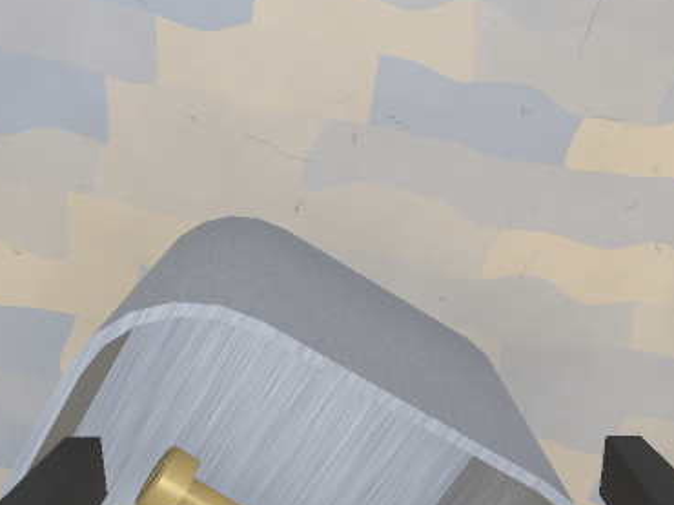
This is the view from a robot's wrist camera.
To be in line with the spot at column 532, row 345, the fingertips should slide 6 centimetres right.
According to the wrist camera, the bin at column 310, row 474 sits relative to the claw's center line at 5 centimetres down.
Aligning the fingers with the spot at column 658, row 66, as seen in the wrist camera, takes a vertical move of 8 centimetres up.
